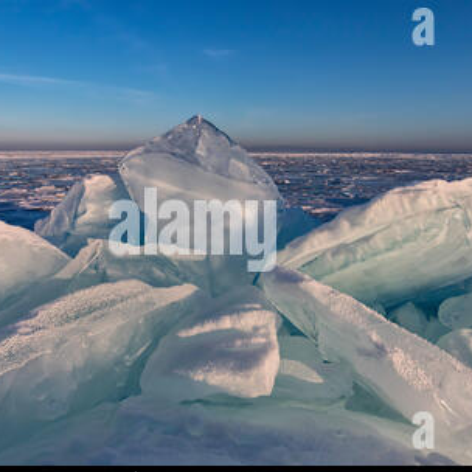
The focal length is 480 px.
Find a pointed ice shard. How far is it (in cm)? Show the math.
Position in the image: (196, 168)
Edges: (121, 162), (269, 176)
Apparent span = √((269 - 121)² + (176 - 162)²) = 149 px
True span ≈ 60.1 cm
Depth = focal length × true span / apparent span = 480 × 60.1 / 149 = 193.6 cm
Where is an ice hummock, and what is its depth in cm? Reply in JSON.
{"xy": [45, 360], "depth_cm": 127.6}
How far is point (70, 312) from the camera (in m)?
1.42
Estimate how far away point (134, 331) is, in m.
1.43
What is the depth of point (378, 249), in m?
1.69
